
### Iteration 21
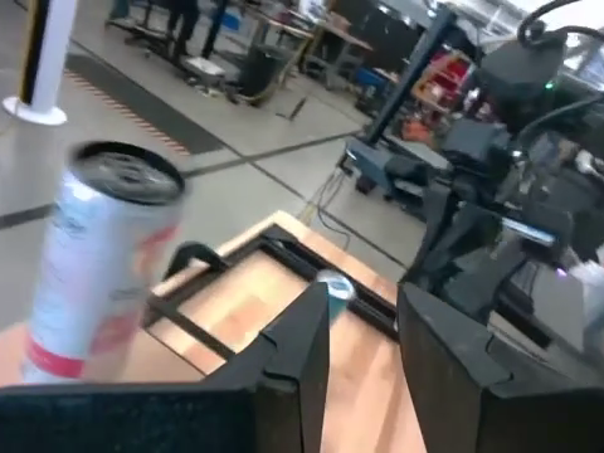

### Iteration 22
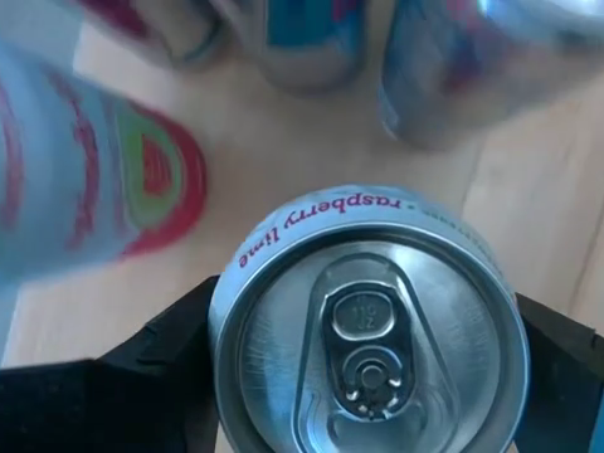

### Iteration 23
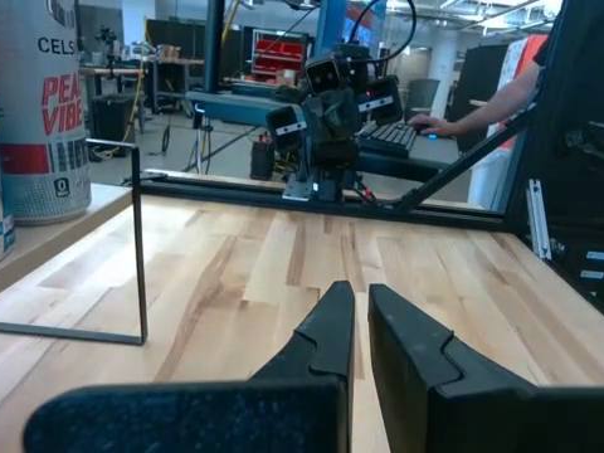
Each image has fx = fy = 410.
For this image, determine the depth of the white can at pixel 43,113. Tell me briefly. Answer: It's about 22.9 cm away.
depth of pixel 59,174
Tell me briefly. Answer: Depth: 24.5 cm.
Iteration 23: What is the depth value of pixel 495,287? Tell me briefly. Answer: 54.3 cm from the camera.
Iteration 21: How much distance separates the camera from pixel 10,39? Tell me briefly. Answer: It's about 301.2 cm away.
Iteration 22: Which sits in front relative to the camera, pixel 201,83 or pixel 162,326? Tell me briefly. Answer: It's pixel 162,326.
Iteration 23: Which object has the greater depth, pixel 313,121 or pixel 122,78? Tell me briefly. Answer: Pixel 122,78 is the farther one.
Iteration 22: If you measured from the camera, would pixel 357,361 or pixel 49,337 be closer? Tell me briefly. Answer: Closer: pixel 357,361
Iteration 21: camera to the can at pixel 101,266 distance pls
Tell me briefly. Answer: Estimated at 20.2 cm.
